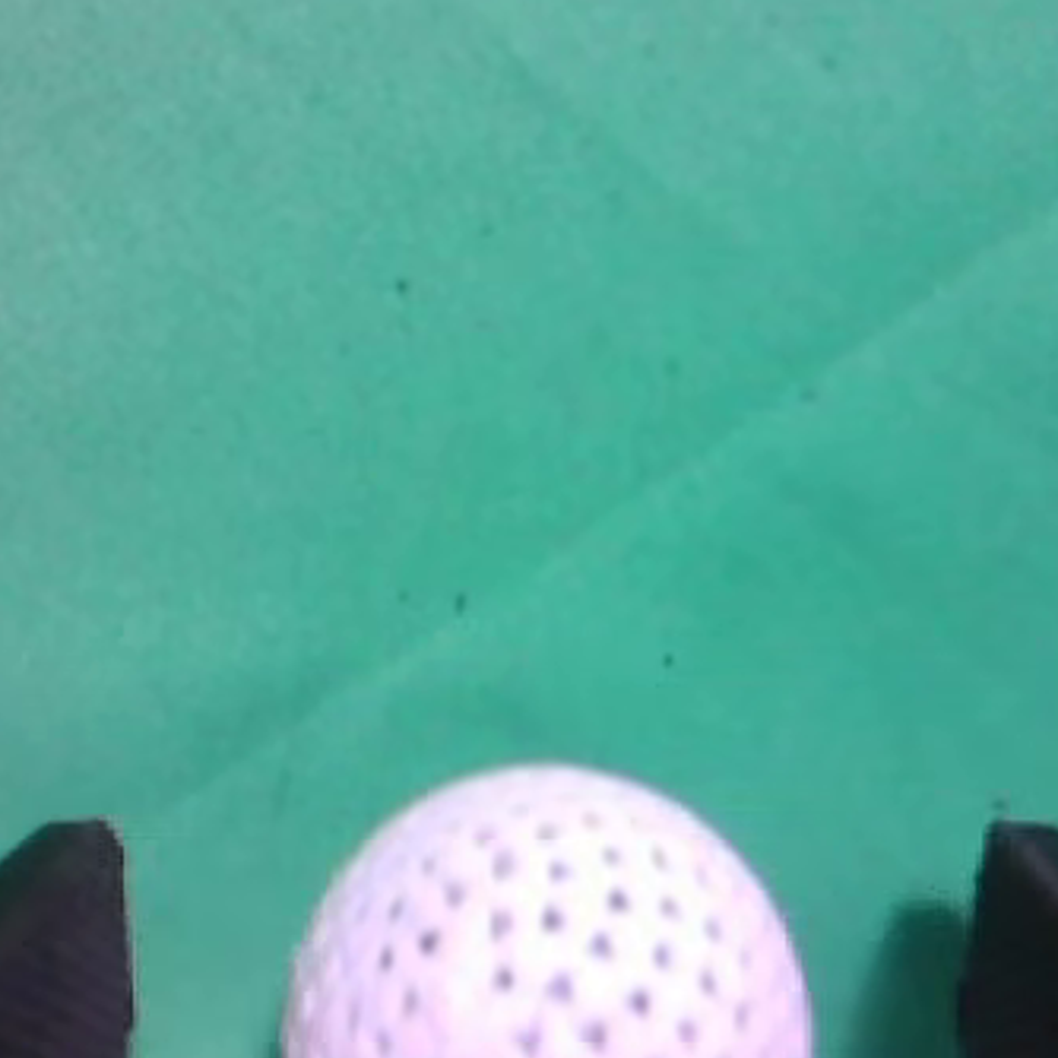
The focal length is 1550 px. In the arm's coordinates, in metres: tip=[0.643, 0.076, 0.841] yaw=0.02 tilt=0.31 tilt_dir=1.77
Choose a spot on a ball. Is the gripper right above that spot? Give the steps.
Ball: pixel (546, 1021)
Going straight down, the gripper lands at: (558, 943)
Error right in the picture ≈ 0.000 m
Error up in the picture ≈ 0.000 m
Picture right, in the arm's axes = (cos(yaw), sin(yaw)) = (cos(0.02), sin(0.02)) = (1.000, 0.020)
Picture up, in the arm's axes = (-sin(yaw), cos(yaw)) = (-0.020, 1.000)
Move = error right · picture right + error up · picture up = 0.000 · (1.000, 0.020) + 0.000 · (-0.020, 1.000) = (0.000, 0.000) m
New position = tip + move = (0.643, 0.076) + (0.000, 0.000) = (0.643, 0.076) m
Distance to move = √(0.000² + 0.000²) = 0.000 m
Lined up (within 0.02 m)? 0.000 < 0.02, so yes
